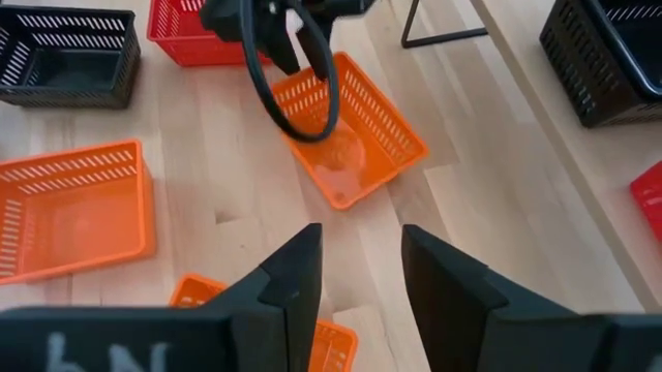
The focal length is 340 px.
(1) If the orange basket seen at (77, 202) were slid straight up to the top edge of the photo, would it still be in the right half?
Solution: no
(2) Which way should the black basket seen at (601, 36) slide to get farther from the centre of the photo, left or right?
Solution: right
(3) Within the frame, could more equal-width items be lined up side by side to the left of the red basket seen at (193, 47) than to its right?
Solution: no
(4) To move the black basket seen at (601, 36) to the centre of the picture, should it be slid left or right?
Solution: left
